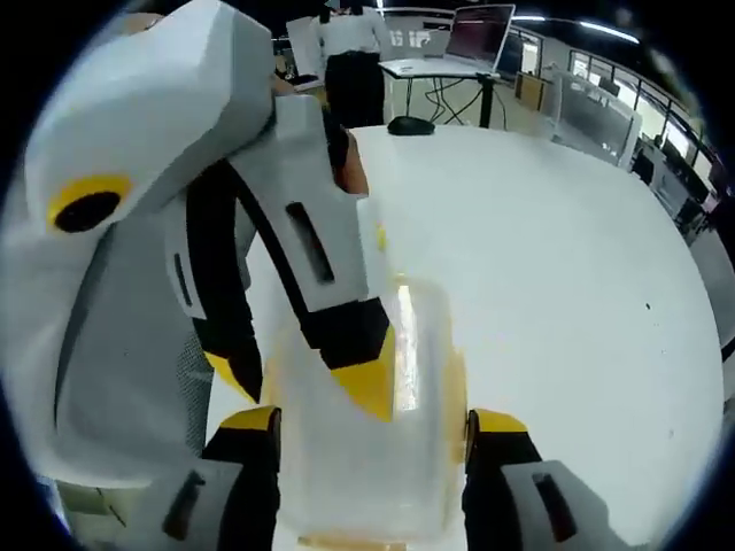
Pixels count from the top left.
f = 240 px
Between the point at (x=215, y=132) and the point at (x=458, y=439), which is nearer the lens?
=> the point at (x=215, y=132)
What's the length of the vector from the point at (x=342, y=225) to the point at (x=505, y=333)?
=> 0.203 metres
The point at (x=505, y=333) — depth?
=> 0.202 metres
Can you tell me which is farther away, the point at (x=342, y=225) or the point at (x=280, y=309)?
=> the point at (x=280, y=309)
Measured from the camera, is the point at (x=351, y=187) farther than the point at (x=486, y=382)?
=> no
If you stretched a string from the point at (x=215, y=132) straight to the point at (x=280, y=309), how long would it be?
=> 0.215 metres
